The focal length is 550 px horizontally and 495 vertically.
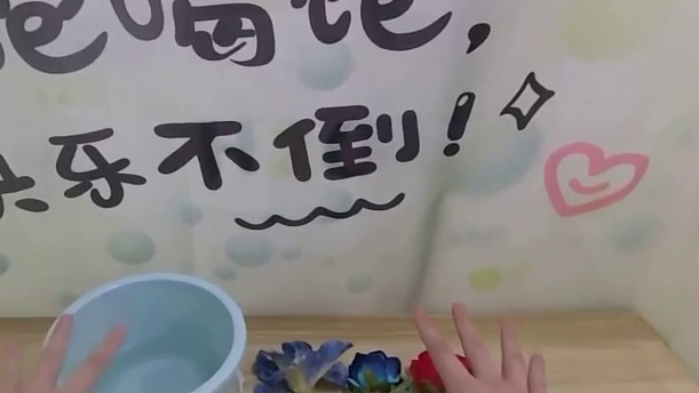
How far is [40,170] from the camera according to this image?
55.2 cm

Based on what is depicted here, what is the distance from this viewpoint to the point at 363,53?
0.525 metres

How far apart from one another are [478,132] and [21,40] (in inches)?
18.79

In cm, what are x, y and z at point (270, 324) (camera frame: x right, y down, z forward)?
(-11.4, 20.0, 78.2)

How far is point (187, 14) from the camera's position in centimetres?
48.4

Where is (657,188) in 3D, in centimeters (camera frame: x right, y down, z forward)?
(37.3, -1.3, 71.6)

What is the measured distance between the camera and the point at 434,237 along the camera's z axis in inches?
28.79

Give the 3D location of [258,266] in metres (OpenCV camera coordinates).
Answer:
(-0.121, 0.101, 0.715)

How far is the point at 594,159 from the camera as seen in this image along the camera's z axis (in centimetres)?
69.4

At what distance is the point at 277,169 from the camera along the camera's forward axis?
60.6 centimetres

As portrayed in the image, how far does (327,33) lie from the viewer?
50.7cm

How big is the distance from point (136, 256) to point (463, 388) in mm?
421

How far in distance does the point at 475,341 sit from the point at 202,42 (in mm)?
400

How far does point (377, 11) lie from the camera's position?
0.499 m

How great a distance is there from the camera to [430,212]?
2.271 feet
